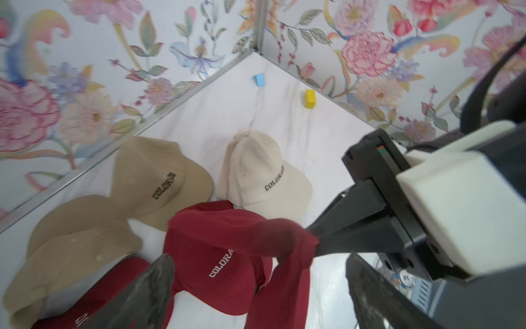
- fingertips to the COLORADO red cap @ (x=116, y=280): 27.9cm left; 26.7cm down; 15.8cm forward
- lateral gap to the lettered tan cap @ (x=83, y=235): 32.2cm left
